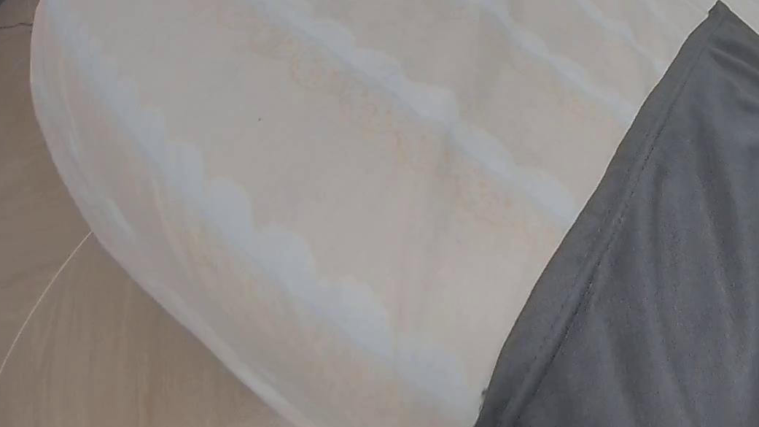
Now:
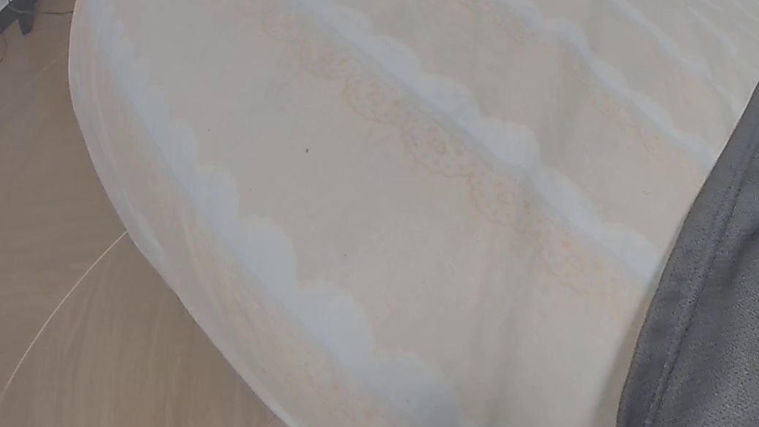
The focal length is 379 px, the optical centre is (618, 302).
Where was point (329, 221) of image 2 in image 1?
[279, 176]
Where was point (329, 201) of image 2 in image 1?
[279, 160]
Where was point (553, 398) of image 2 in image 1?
[470, 312]
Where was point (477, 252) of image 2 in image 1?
[403, 194]
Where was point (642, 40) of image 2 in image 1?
[565, 8]
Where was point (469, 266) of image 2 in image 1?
[396, 205]
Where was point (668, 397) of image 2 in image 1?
[574, 310]
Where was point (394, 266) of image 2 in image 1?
[334, 208]
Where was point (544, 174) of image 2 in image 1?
[463, 128]
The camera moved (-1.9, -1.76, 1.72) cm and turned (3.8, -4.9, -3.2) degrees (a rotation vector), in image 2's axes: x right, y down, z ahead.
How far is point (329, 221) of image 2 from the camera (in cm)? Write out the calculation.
Match in image 1: (279, 176)
Lens distortion: too large to triangulate
Depth: about 8.7 cm
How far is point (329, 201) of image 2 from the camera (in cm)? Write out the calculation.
Match in image 1: (279, 160)
Lens distortion: too large to triangulate
Depth: about 8.8 cm
